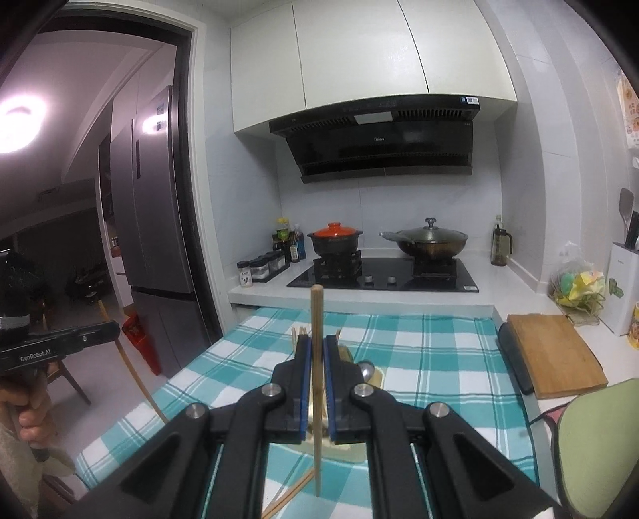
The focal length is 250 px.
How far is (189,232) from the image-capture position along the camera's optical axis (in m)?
0.899

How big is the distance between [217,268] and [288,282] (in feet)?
1.015

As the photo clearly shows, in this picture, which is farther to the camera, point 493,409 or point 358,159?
point 358,159

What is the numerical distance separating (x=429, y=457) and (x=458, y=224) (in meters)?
1.299

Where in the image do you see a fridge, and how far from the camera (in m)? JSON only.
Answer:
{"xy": [156, 232], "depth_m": 1.035}

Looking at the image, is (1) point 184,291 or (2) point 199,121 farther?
(1) point 184,291

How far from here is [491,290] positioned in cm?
72.0

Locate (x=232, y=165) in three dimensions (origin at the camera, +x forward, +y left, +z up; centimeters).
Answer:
(100.4, 38.4, 50.7)

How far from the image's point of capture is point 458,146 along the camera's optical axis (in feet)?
2.769

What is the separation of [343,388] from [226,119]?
121.1cm

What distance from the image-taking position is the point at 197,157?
0.802 metres

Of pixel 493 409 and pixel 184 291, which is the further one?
pixel 184 291

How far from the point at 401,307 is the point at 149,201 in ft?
4.098

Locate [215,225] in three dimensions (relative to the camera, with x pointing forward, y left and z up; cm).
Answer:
(93.7, 41.3, 20.7)

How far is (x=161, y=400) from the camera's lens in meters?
0.468

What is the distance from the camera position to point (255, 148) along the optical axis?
1.148m

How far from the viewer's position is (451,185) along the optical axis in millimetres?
1044

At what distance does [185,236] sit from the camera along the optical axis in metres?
0.914

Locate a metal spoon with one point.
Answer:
(366, 369)
